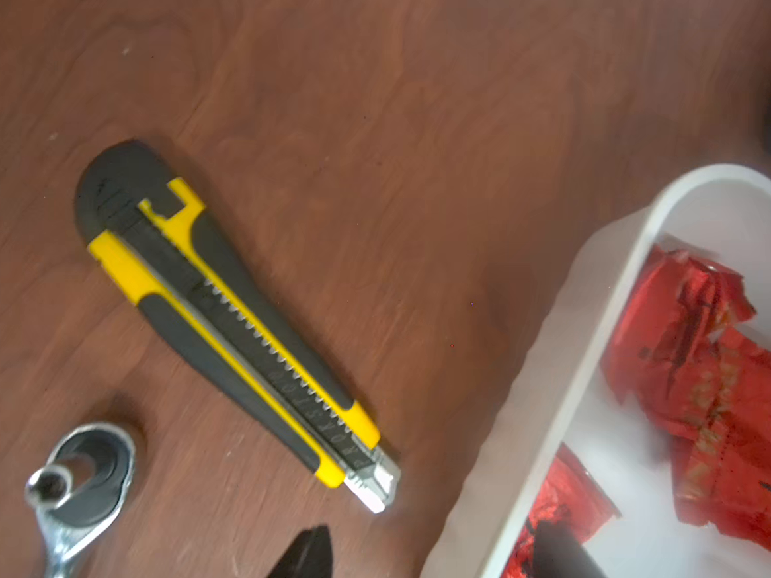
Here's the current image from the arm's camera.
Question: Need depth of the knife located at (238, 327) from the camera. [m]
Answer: 0.171 m

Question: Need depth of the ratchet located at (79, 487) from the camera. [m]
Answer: 0.146 m

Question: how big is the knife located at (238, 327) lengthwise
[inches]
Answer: 6.6 in

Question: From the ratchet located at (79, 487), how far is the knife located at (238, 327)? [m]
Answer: 0.067 m

